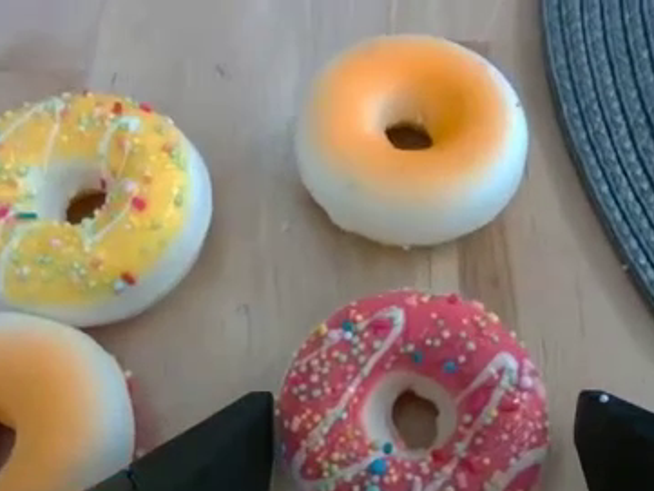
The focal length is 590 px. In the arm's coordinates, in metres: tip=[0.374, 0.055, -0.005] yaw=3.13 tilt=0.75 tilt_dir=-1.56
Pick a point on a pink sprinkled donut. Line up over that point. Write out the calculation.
Pink sprinkled donut: pixel (413, 426)
Where the gripper would land: (439, 423)
Error right in the image ≈ -0.005 m
Error up in the image ≈ -0.001 m
Image right, in the arm's axes = (cos(yaw), sin(yaw)) = (cos(3.13), sin(3.13)) = (-1.000, 0.012)
Image up, in the arm's axes = (-sin(yaw), cos(yaw)) = (-0.012, -1.000)
Move = error right · image right + error up · image up = -0.005 · (-1.000, 0.012) + (-0.001) · (-0.012, -1.000) = (0.005, 0.001) m
Goal = tip + move = (0.374, 0.055) + (0.005, 0.001) = (0.379, 0.056) m
Length of the move = √(0.005² + 0.001²) = 0.005 m
Lined up to begin with (within 0.02 m)? 0.005 < 0.02, so yes
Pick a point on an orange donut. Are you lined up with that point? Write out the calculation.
Orange donut: pixel (410, 134)
Where the gripper would land: (439, 423)
Error right in the image ≈ -0.004 m
Error up in the image ≈ 0.062 m
Image right, in the arm's axes = (cos(yaw), sin(yaw)) = (cos(3.13), sin(3.13)) = (-1.000, 0.012)
Image up, in the arm's axes = (-sin(yaw), cos(yaw)) = (-0.012, -1.000)
Move = error right · image right + error up · image up = -0.004 · (-1.000, 0.012) + 0.062 · (-0.012, -1.000) = (0.003, -0.062) m
Goal = tip + move = (0.374, 0.055) + (0.003, -0.062) = (0.377, -0.007) m
Length of the move = √(0.003² + (-0.062)²) = 0.062 m
Lined up (within 0.02 m)? 0.062 ≥ 0.02, so no
